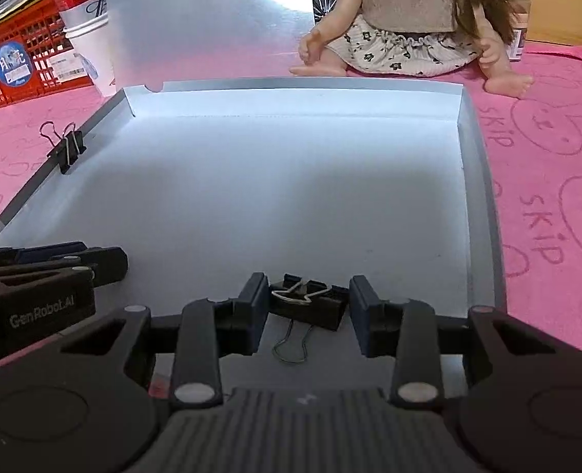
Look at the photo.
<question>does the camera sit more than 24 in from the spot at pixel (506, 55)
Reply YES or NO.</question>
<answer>NO</answer>
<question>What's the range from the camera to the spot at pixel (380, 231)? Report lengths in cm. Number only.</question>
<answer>20.4</answer>
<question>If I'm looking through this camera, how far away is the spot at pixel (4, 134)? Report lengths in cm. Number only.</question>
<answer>40.3</answer>
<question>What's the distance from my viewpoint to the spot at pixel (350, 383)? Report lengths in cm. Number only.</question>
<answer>15.4</answer>
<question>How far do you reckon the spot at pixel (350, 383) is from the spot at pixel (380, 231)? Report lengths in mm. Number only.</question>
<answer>85</answer>
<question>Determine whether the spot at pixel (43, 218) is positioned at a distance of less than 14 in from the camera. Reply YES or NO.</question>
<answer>YES</answer>
